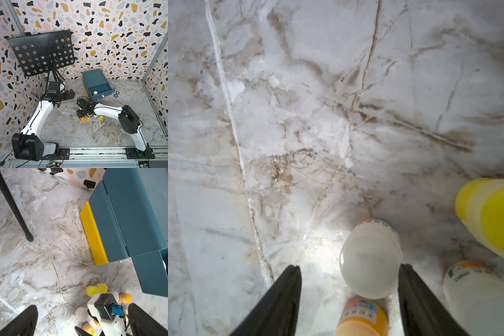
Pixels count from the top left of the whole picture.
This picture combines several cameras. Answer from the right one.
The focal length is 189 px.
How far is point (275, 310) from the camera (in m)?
0.067
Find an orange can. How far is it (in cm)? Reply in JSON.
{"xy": [363, 317], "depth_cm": 11.6}
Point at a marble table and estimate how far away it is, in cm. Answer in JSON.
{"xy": [288, 116], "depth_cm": 15.0}
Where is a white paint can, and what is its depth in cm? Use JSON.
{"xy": [371, 261], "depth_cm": 10.3}
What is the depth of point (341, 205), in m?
0.139
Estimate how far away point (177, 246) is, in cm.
17.7
